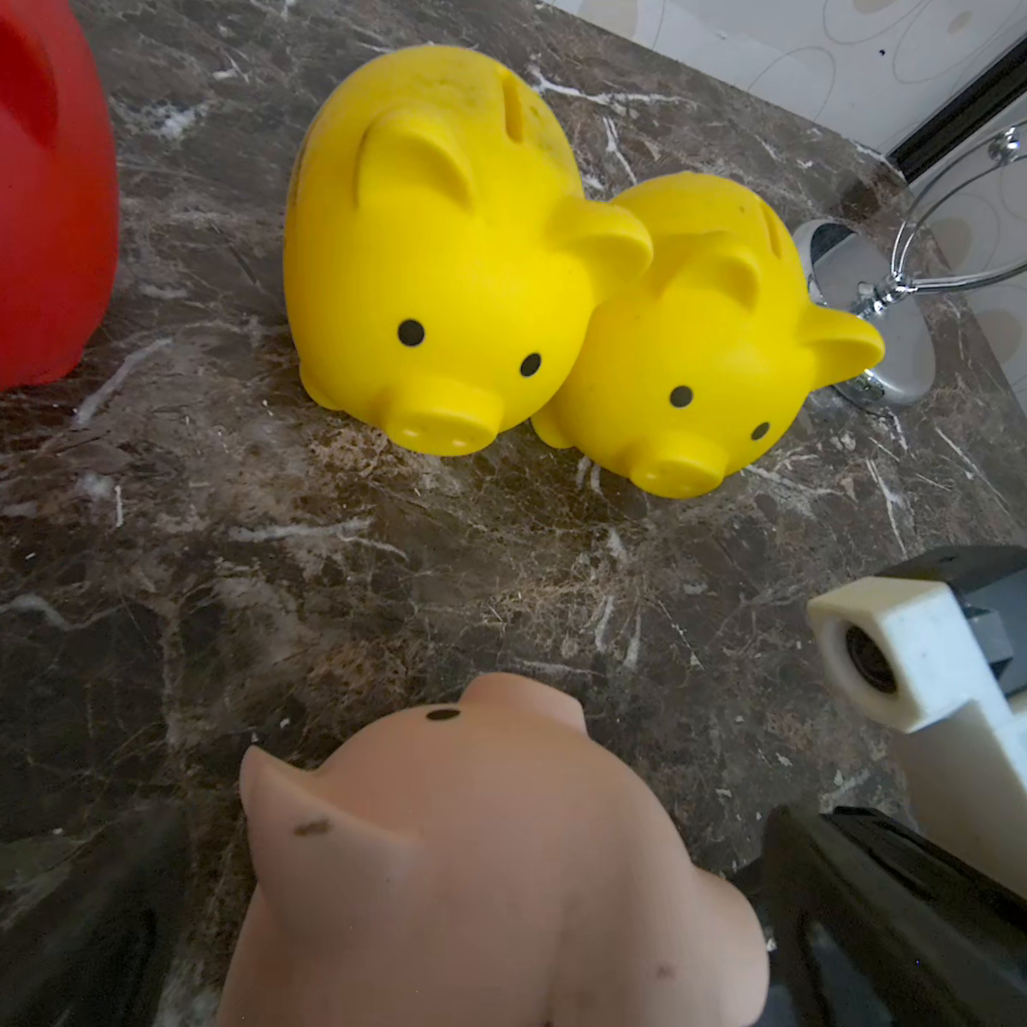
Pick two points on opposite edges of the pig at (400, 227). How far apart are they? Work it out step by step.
Physical span ≈ 9.7 cm
Edge pixels: (298, 153), (576, 354)
Span in the image = sqrt((576 - 298)^2 + (354 - 153)^2) = 343 px
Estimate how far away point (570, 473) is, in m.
0.262
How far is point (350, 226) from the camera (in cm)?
14.9
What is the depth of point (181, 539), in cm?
18.1
